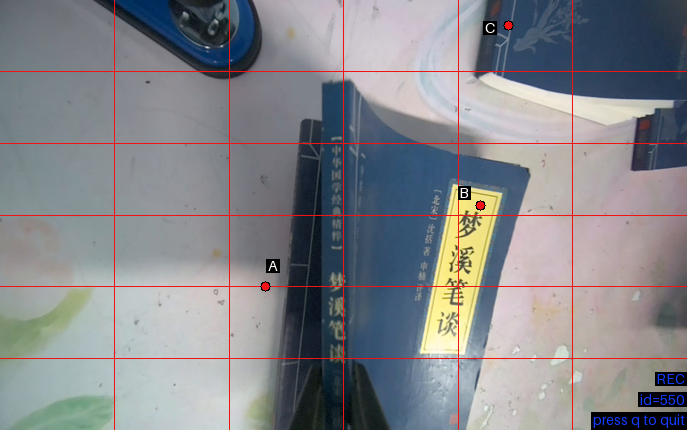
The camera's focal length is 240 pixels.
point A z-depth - 14.1cm.
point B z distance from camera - 13.3cm.
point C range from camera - 14.5cm.
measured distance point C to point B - 10.6cm.
